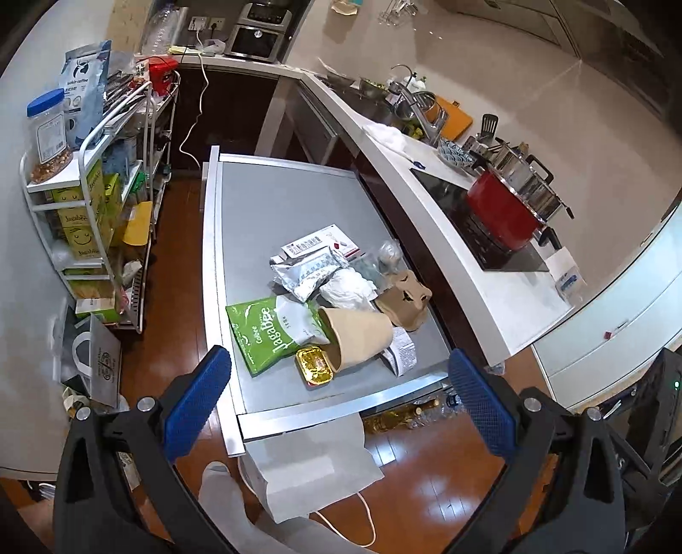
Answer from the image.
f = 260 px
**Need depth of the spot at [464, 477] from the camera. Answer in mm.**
Roughly 943 millimeters from the viewpoint.

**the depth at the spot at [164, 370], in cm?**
Approximately 77.8 centimeters.

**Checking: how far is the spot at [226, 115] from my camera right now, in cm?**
Roughly 111.6 centimeters.

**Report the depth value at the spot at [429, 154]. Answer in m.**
Somewhere near 0.756 meters.

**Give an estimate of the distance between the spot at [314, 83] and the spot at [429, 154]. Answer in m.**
It comes to 0.591 meters.

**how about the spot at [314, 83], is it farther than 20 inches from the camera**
Yes.

